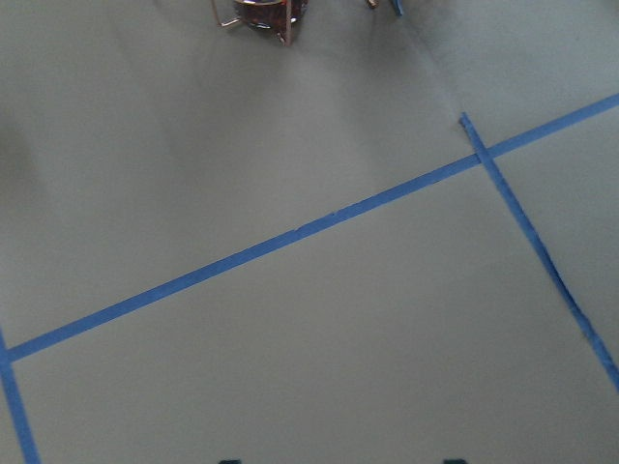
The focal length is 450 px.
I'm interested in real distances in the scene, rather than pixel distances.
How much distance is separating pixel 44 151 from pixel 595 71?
0.481m

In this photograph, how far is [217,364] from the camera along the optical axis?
0.331 m

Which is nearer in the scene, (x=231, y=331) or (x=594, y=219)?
(x=231, y=331)

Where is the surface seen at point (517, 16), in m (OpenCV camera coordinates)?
(0.192, -0.201, 0.414)

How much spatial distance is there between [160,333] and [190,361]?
1.22 inches

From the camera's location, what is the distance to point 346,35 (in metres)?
0.405

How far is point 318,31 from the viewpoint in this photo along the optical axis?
405 millimetres

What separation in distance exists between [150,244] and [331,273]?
0.471ft

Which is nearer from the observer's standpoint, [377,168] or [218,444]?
[218,444]

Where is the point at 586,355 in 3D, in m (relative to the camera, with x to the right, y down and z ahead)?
(0.208, 0.091, 0.338)

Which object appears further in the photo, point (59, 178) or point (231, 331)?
point (59, 178)

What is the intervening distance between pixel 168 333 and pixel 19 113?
23.0 cm

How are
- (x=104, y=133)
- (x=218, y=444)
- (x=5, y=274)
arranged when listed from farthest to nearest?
(x=104, y=133), (x=5, y=274), (x=218, y=444)

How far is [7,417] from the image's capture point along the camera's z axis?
1.052ft

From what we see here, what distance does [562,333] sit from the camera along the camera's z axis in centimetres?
34.2

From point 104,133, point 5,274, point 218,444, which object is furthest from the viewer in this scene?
point 104,133

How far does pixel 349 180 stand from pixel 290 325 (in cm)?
12.6

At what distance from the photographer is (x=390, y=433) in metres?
0.322

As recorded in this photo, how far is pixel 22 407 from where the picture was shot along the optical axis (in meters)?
0.323

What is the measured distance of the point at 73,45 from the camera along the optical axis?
1.301 feet

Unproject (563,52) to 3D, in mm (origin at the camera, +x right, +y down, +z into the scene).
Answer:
(229, -164, 404)

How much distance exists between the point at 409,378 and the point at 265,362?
107 millimetres

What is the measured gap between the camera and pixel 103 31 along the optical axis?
401 mm
